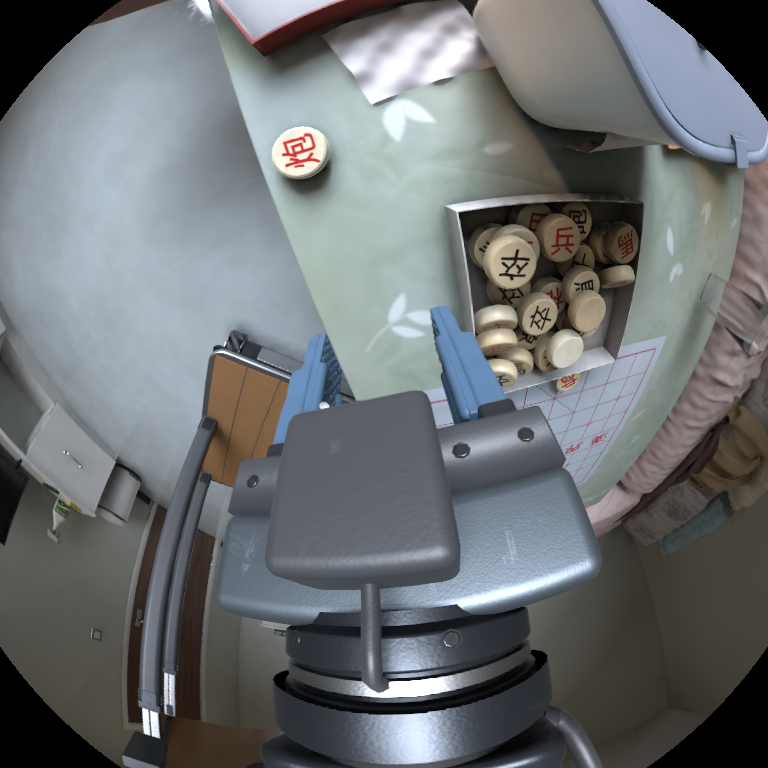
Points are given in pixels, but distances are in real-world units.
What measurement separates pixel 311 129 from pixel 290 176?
0.037 metres

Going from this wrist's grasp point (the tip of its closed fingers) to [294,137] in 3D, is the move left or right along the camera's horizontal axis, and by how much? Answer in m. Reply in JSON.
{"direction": "left", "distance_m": 0.059}

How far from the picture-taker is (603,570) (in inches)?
61.63

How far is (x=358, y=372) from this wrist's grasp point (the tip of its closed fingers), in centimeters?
13.5

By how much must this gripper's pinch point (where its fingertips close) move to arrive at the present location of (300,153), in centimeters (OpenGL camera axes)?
(-5.5, 13.0, 1.9)

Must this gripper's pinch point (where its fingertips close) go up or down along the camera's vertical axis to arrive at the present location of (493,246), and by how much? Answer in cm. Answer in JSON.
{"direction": "up", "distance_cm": 7.0}

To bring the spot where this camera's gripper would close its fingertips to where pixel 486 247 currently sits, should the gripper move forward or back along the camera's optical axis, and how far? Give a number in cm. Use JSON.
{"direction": "forward", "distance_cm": 3.3}

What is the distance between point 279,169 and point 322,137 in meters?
0.037

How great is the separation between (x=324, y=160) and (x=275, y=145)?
37 mm

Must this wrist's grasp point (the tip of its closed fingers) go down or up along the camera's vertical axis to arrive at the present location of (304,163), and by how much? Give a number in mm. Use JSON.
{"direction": "up", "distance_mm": 124}

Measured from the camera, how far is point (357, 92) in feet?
0.385

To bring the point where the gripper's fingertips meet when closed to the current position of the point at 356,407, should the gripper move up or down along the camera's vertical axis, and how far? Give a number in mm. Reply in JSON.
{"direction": "down", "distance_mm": 29}

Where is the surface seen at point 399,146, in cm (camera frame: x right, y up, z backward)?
(1.1, 16.9, -14.9)

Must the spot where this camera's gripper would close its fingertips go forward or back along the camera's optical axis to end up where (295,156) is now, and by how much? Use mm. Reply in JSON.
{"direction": "back", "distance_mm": 18}

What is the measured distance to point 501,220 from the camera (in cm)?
18.6

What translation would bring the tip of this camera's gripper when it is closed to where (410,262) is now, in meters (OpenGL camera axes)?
(0.022, 0.074, -0.057)

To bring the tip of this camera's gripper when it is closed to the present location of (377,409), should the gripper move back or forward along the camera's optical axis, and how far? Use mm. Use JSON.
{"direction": "back", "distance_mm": 102}

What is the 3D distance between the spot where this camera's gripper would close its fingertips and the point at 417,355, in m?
0.126

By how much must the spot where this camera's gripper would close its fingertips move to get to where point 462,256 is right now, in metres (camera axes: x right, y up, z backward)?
(0.058, 0.068, -0.028)

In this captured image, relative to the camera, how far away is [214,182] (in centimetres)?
43.8
